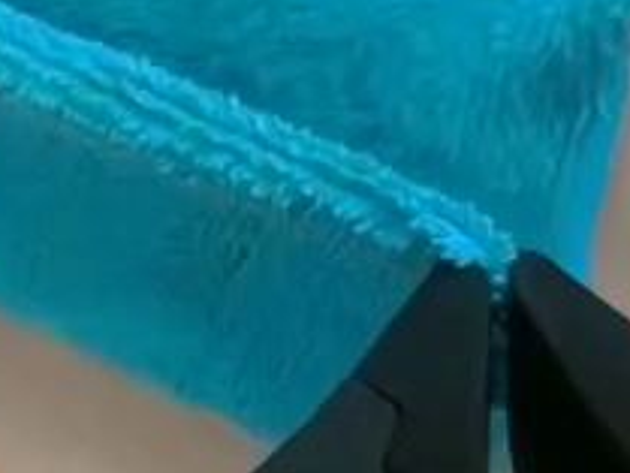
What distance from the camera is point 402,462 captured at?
0.207 ft

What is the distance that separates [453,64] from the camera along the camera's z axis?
0.479 ft

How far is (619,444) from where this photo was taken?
64 millimetres

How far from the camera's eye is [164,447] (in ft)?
0.581

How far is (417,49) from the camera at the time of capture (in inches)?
5.82

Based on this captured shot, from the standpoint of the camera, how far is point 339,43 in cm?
15.3

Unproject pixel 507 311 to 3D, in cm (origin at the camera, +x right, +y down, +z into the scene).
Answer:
(1.8, 0.7, 9.1)

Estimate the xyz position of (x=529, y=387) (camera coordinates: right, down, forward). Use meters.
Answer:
(0.019, 0.013, 0.085)

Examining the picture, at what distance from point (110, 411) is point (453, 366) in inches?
4.59

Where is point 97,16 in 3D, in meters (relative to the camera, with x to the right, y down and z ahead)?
(-0.038, -0.039, 0.171)

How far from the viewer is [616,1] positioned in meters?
0.138

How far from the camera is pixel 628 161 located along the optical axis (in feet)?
0.468

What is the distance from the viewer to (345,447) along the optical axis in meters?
0.065
